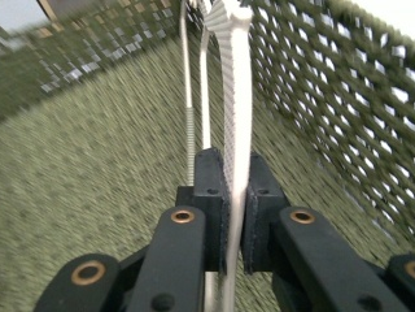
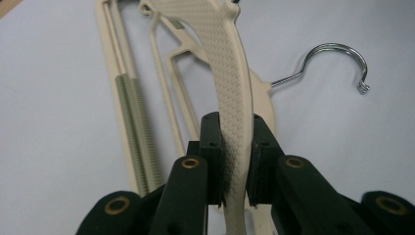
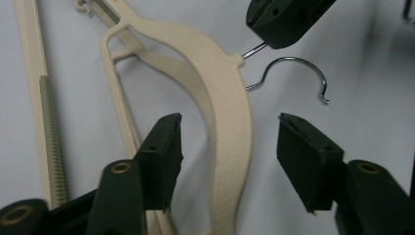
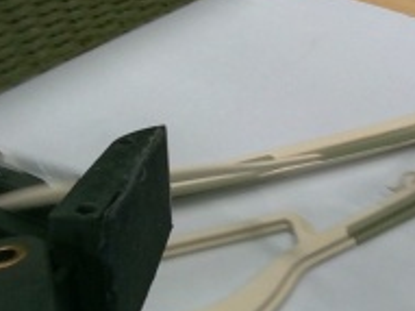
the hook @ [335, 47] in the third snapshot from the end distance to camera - 18.4cm
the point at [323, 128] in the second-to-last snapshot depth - 14.4cm
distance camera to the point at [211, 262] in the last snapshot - 28.0cm
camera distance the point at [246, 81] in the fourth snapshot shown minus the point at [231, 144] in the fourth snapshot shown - 5.8cm
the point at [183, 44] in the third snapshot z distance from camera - 11.6cm
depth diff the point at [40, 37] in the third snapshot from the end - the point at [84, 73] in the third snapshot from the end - 3.9cm
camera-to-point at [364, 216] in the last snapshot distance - 27.7cm
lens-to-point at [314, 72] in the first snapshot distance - 18.0cm
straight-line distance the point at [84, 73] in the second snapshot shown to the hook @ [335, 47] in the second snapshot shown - 24.8cm
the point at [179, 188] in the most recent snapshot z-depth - 32.4cm
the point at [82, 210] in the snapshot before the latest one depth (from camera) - 6.0cm
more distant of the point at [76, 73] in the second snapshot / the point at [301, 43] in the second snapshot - the point at [76, 73] in the second snapshot
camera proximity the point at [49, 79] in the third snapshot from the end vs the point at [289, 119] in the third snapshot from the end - the point at [289, 119] in the third snapshot from the end
